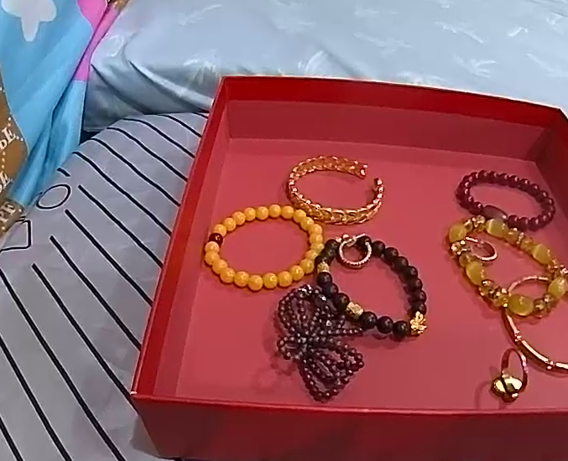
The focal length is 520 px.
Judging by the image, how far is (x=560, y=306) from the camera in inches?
9.81

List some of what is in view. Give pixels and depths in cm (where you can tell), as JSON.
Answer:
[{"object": "gold cuff", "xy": [336, 189], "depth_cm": 31.6}, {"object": "beaded bow", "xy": [317, 344], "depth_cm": 22.1}, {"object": "gold bangle", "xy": [554, 335]}, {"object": "orange bead bracelet", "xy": [264, 248]}, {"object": "dark red bead bracelet", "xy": [503, 198]}, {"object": "small gold ring", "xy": [506, 384]}]

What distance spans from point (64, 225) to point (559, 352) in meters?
0.28

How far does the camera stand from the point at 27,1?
313mm

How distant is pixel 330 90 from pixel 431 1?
29.9 cm

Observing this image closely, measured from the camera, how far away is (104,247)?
277mm

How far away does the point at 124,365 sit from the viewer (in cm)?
21.8

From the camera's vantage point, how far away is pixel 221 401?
0.496ft

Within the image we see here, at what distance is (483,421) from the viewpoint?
0.15 m

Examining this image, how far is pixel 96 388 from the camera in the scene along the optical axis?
20.8cm

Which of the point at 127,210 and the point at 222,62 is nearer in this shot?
the point at 127,210

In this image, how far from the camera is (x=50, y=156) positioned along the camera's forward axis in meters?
0.37

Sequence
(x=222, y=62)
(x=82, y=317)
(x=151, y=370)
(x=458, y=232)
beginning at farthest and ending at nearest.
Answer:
1. (x=222, y=62)
2. (x=458, y=232)
3. (x=82, y=317)
4. (x=151, y=370)

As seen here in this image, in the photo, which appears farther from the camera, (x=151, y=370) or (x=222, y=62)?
(x=222, y=62)

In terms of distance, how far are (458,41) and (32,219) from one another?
38.6cm

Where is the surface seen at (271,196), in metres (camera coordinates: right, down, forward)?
(-0.007, -0.020, 0.309)

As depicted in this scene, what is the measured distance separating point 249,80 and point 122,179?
105 millimetres

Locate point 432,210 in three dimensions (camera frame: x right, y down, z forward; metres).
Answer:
(0.090, -0.014, 0.305)
